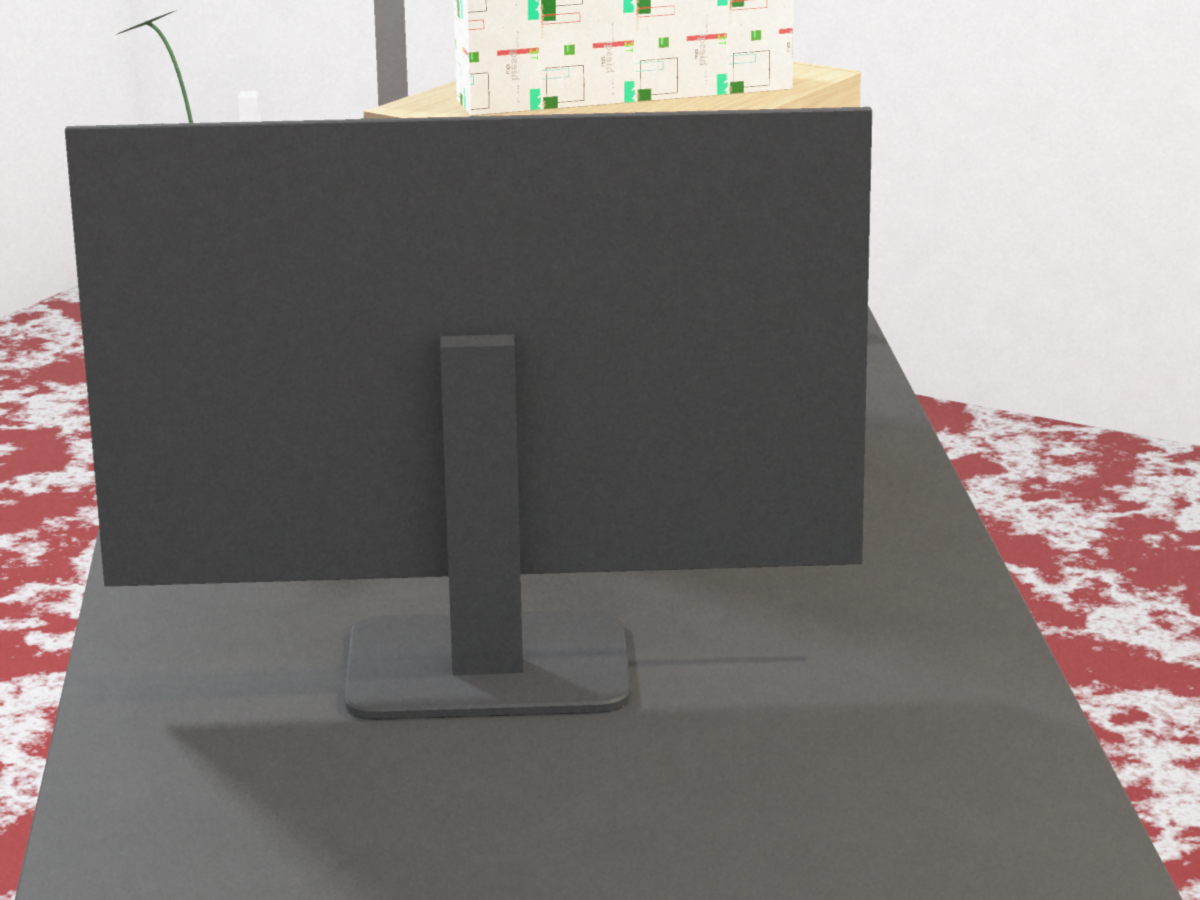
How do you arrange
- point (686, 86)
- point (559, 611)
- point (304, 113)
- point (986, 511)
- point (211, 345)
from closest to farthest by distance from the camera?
point (211, 345)
point (559, 611)
point (686, 86)
point (986, 511)
point (304, 113)

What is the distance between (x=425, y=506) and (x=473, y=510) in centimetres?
4.6

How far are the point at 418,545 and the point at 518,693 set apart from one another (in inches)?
5.44

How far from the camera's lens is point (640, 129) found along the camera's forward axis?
6.669ft

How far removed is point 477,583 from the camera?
6.993ft

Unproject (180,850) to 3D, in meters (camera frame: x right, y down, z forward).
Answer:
(-0.292, 0.278, 1.932)

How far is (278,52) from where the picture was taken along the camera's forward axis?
5894 millimetres

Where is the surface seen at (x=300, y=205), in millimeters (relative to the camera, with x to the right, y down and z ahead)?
(-220, -180, 2043)

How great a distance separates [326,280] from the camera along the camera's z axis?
2.065 m

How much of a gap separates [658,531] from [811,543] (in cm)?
12.0

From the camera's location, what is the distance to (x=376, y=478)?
212.5cm

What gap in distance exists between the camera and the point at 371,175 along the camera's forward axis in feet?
6.683

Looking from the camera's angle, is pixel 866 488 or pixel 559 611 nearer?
pixel 559 611

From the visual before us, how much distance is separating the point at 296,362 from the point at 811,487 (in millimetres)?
406

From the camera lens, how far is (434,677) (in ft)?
7.073

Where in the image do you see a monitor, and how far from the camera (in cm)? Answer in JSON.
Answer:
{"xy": [476, 368], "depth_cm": 206.7}

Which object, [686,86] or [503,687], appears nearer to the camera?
[503,687]

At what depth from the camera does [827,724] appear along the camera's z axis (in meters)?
2.095
